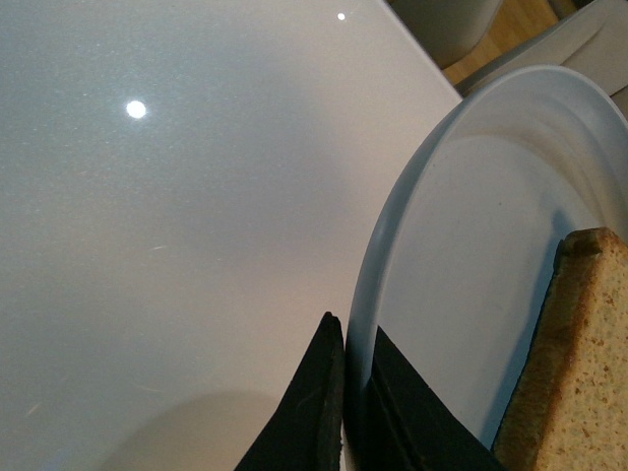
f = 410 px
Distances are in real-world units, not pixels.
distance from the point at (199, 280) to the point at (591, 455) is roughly 10.2 in
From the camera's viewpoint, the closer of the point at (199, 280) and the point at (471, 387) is the point at (471, 387).
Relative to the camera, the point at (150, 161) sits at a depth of 12.2 in.
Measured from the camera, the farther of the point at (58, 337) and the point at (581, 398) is the point at (58, 337).
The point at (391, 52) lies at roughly 19.7 in from the camera.
